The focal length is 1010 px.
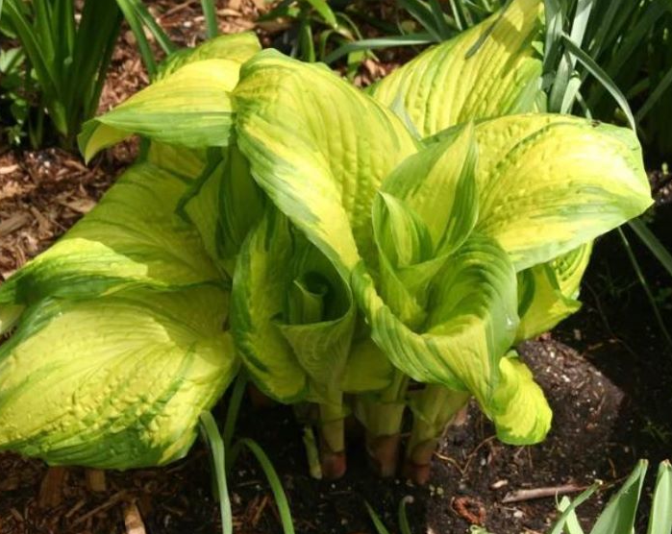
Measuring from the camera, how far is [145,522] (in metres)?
1.27

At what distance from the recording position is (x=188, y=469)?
4.29 feet

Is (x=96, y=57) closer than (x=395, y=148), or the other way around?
(x=395, y=148)

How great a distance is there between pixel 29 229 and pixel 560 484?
87 cm

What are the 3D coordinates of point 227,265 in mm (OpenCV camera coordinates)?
(-120, -2, 1111)

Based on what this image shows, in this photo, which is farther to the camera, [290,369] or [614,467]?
[614,467]

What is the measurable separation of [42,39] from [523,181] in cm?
80

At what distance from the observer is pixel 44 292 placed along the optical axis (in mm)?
1047

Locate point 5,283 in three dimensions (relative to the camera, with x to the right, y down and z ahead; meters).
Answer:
(-0.36, 0.02, 1.09)

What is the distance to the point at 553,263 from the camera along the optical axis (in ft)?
3.54

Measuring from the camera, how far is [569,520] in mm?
1031

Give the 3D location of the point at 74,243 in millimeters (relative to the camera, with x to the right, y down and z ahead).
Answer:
(-282, -25, 1087)

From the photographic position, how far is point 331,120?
100 centimetres

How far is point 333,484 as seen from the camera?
1.31m

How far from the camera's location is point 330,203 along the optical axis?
955mm

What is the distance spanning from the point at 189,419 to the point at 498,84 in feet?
1.68

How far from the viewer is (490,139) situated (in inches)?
42.2

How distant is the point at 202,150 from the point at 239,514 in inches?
18.3

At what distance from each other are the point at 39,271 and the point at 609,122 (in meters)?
0.99

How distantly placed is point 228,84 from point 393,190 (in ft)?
0.74

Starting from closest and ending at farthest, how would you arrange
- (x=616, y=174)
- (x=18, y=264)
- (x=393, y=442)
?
1. (x=616, y=174)
2. (x=393, y=442)
3. (x=18, y=264)

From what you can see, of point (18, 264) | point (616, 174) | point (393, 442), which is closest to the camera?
point (616, 174)

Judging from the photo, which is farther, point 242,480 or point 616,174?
point 242,480
